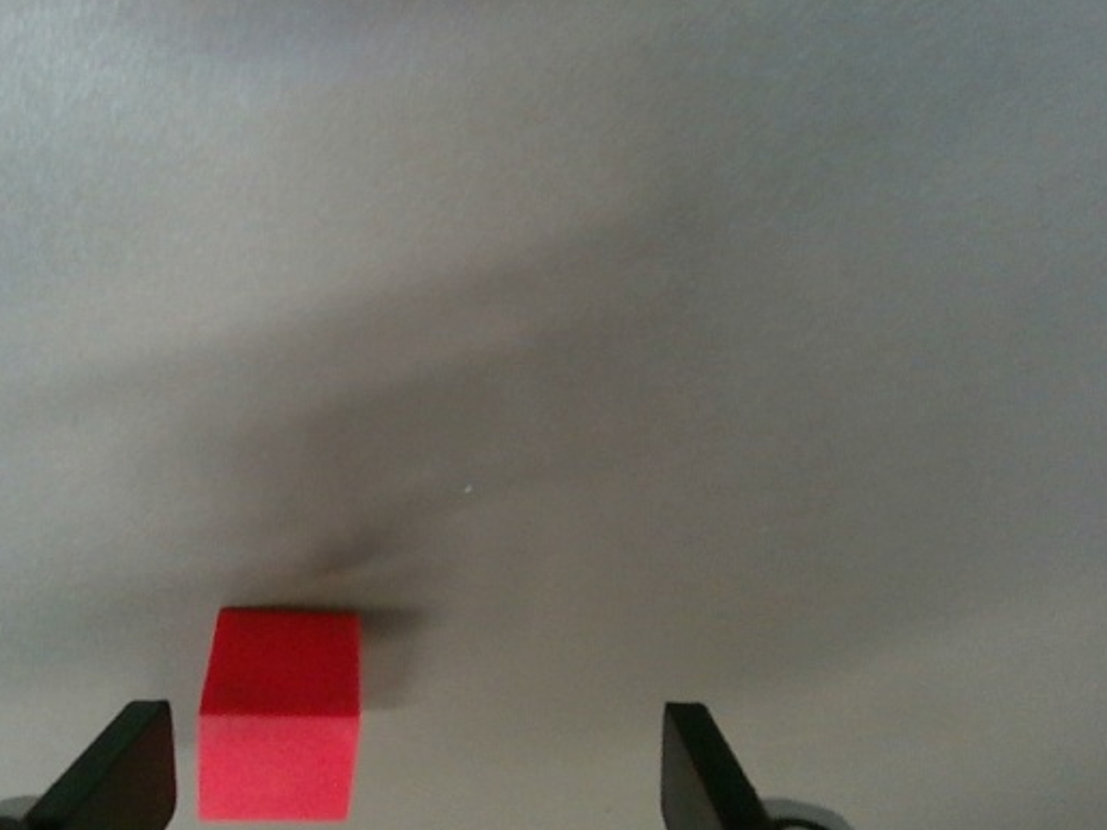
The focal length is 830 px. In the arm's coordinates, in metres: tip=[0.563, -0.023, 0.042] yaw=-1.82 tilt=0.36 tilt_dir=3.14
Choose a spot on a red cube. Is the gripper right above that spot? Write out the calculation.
Red cube: pixel (282, 689)
Spot straight below the gripper: (411, 607)
Error right in the image ≈ -0.029 m
Error up in the image ≈ -0.002 m
Image right, in the arm's axes = (cos(yaw), sin(yaw)) = (cos(-1.82), sin(-1.82)) = (-0.247, -0.969)
Image up, in the arm's axes = (-sin(yaw), cos(yaw)) = (0.969, -0.247)
Move = error right × image right + error up × image up = -0.029 × (-0.247, -0.969) + (-0.002) × (0.969, -0.247) = (0.005, 0.029) m
New position = tip + move = (0.563, -0.023) + (0.005, 0.029) = (0.568, 0.006) m
Distance to move = √(0.005² + 0.029²) = 0.029 m
Lined up (within 0.02 m)? 0.029 ≥ 0.02, so no
